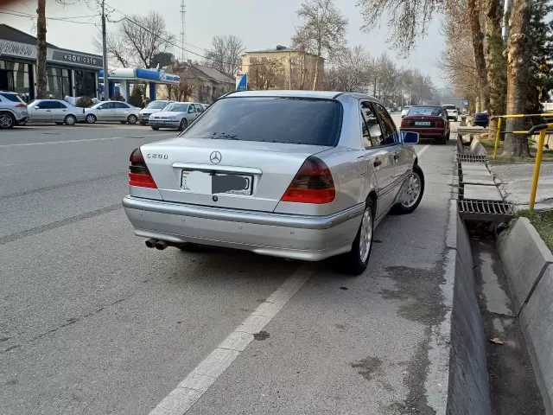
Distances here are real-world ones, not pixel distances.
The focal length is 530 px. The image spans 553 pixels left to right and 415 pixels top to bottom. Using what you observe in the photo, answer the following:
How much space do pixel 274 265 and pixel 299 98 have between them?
5.17 feet

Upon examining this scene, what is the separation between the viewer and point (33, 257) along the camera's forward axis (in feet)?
16.2

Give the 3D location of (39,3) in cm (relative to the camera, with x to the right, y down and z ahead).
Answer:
(-70, -61, 157)

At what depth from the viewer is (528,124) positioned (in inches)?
698

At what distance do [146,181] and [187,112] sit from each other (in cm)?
2418

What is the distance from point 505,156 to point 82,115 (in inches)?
951

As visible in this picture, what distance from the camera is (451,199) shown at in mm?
8500

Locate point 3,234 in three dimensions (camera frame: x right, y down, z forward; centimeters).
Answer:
(-292, 29, 565)

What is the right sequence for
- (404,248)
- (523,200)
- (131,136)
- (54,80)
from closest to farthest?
(404,248) → (523,200) → (131,136) → (54,80)

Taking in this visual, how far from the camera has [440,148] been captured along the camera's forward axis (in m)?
19.3

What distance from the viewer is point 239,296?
4176 millimetres

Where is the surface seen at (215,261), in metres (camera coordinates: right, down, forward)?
(-0.58, 0.51, 5.03)

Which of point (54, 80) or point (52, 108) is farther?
point (54, 80)

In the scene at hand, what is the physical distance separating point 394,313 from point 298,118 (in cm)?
187

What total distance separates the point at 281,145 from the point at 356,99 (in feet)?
4.05

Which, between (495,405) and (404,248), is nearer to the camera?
(495,405)

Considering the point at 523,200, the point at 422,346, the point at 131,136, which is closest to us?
the point at 422,346

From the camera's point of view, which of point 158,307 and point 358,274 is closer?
point 158,307

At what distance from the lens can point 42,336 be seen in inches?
133

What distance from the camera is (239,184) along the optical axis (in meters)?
4.01

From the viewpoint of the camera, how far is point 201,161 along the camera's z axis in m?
4.11

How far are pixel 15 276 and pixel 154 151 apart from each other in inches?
61.7

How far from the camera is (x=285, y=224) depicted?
3883 mm
